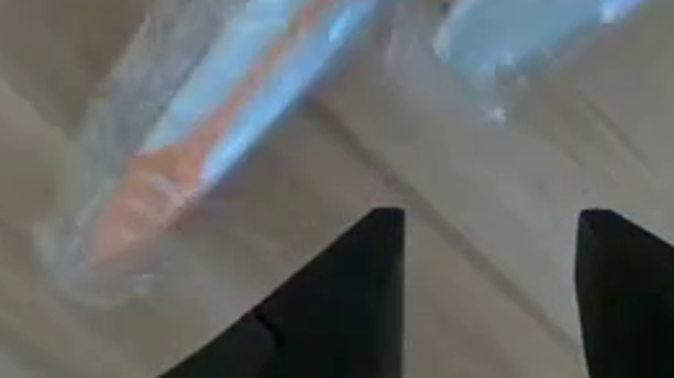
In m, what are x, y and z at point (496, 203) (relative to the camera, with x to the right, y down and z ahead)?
(0.025, 0.002, 0.128)

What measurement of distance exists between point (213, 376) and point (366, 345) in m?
0.014

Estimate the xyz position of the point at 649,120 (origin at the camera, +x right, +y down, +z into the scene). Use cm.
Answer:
(4.5, -1.0, 11.7)

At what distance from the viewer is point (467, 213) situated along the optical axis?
12.9 centimetres

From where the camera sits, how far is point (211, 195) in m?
0.137

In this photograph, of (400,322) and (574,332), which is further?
(574,332)

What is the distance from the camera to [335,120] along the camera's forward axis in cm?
12.7

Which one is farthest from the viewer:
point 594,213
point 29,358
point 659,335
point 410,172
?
point 29,358

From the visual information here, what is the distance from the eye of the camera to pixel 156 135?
133 millimetres

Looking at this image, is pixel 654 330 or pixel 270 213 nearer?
pixel 654 330

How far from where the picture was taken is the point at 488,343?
14.0 centimetres

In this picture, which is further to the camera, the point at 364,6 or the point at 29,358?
the point at 29,358

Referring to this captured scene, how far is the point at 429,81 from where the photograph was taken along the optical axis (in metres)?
0.121

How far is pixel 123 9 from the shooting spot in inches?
4.92

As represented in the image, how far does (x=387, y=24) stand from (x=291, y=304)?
0.053m

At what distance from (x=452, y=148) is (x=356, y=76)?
0.71 inches

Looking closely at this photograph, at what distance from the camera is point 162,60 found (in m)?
0.127

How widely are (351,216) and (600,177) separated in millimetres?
39

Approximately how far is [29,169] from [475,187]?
7.2cm

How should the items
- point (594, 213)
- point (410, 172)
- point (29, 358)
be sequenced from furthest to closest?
point (29, 358), point (410, 172), point (594, 213)

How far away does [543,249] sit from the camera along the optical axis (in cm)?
13.0

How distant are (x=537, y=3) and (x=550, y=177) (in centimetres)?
2.8

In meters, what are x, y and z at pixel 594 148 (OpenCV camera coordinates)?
(0.038, -0.006, 0.121)
